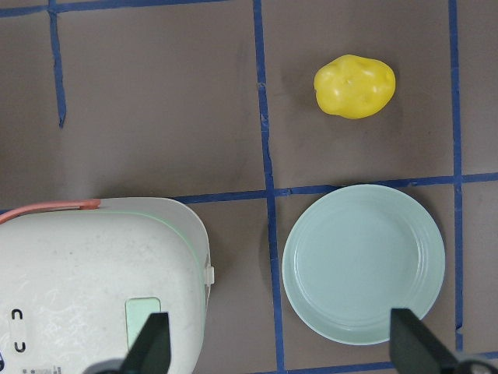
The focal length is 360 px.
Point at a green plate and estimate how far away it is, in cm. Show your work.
Location: (363, 253)
Endpoints: (293, 308), (432, 218)
Size in the image = √((432 - 293)² + (308 - 218)²) = 166 px
Actual size ≈ 20.2 cm
Depth = focal length · actual size / size in the image = 360 · 20.2 / 166 = 43.8 cm
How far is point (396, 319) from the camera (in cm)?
14.1
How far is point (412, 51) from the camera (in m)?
0.440
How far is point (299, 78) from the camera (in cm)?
44.0
